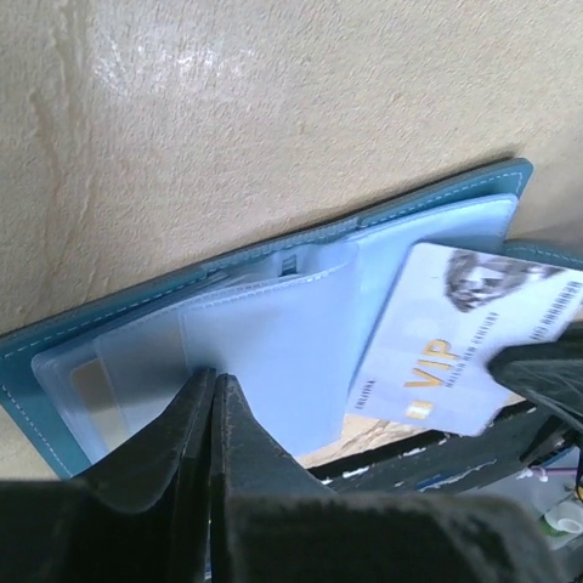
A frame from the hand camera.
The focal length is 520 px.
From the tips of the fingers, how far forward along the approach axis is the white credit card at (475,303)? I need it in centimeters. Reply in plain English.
About 2.3cm.
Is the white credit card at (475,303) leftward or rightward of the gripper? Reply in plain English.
Right, no doubt.
